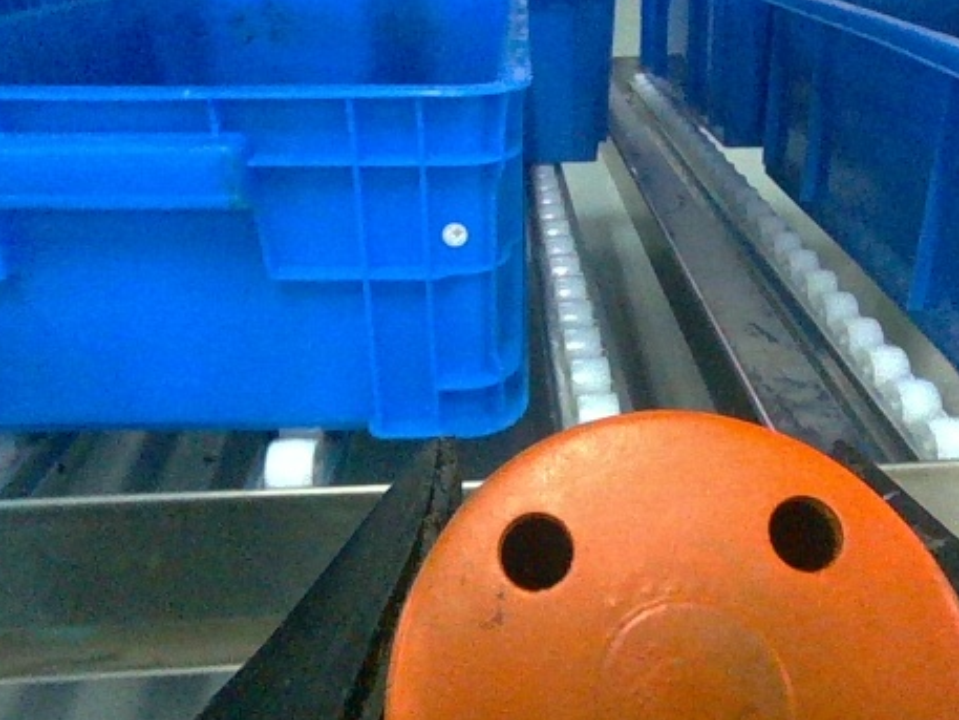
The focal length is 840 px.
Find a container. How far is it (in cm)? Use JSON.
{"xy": [225, 204], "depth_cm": 31.8}
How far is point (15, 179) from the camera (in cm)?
31.2
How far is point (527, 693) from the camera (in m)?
0.06
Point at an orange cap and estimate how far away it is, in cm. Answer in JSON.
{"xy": [668, 590], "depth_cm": 6.3}
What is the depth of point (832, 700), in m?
0.06
